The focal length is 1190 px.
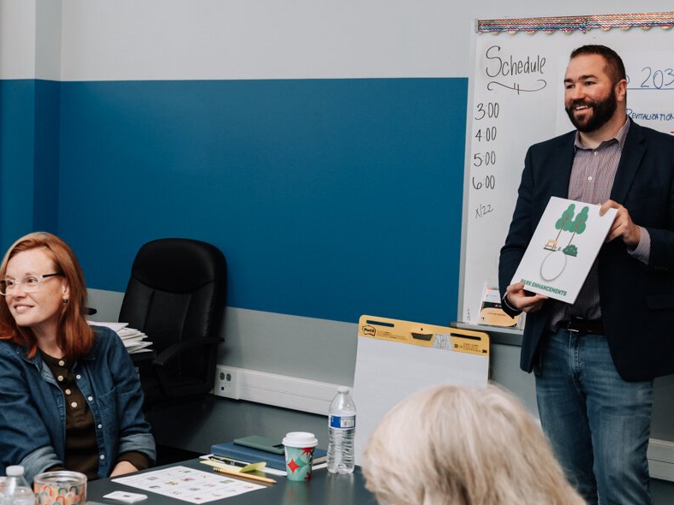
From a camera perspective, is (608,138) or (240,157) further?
(240,157)

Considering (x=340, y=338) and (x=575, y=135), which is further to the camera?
(x=340, y=338)

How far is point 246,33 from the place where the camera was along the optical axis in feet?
17.3

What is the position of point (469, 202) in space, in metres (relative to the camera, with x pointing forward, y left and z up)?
(4.59, -0.50, 0.19)

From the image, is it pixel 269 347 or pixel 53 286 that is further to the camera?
pixel 269 347

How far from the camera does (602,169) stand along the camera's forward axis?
3887mm

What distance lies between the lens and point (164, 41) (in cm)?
555

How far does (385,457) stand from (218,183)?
3.95 metres

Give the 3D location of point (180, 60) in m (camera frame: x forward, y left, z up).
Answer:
(5.50, 0.72, 0.88)

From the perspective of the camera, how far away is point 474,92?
4.56 metres

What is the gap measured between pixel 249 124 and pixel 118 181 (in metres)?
0.84

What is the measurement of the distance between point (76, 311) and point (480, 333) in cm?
190

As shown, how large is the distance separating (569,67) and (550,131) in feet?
1.55

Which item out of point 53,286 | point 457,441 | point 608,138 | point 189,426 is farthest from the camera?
point 189,426

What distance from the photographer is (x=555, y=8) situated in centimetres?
439

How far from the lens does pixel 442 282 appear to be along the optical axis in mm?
4685

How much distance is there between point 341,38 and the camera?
4979mm

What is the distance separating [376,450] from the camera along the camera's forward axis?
155 cm

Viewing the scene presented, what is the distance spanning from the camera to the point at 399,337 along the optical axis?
472cm

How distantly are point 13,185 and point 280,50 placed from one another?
163 cm

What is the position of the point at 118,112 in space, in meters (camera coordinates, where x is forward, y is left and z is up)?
(5.73, 1.05, 0.67)

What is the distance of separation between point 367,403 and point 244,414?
80 centimetres

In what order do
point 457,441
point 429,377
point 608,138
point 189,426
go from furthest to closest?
point 189,426, point 429,377, point 608,138, point 457,441
